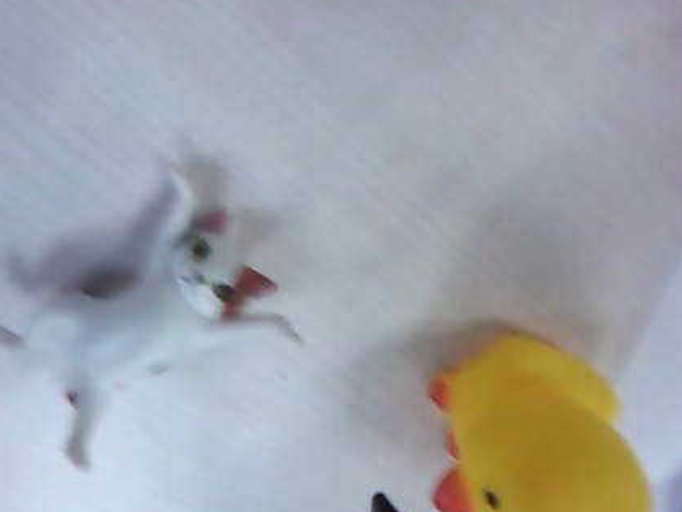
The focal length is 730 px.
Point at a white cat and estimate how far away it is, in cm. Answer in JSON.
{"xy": [180, 307], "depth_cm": 17.0}
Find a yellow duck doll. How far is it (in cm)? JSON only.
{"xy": [547, 477], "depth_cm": 14.4}
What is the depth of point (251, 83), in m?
0.152
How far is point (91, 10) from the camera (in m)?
0.144
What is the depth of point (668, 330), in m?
0.184
